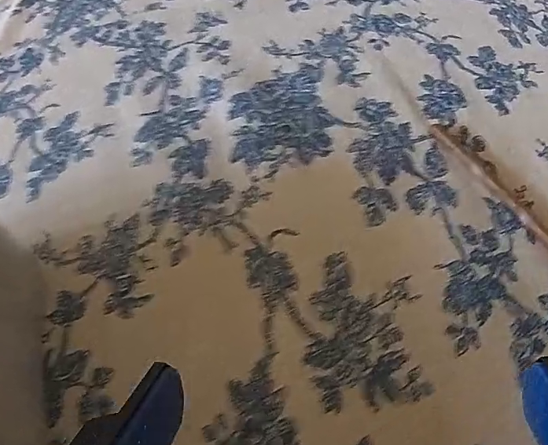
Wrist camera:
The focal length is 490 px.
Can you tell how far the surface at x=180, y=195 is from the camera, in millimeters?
203
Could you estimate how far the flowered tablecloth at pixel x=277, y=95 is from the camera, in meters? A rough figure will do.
0.23
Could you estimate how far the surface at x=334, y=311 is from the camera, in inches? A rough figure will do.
7
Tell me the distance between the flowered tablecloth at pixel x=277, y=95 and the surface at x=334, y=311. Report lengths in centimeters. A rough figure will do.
12
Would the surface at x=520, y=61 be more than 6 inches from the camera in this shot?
yes
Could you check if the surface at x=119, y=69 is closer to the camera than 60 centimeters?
yes
